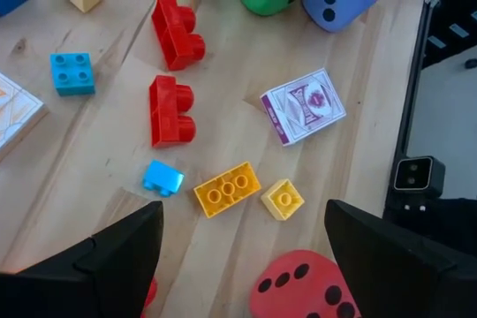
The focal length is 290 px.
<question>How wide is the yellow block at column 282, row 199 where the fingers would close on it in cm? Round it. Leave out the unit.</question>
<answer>4</answer>
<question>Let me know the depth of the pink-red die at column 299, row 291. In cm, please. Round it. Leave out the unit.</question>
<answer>24</answer>
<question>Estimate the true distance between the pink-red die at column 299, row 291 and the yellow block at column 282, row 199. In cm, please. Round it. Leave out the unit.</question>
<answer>10</answer>
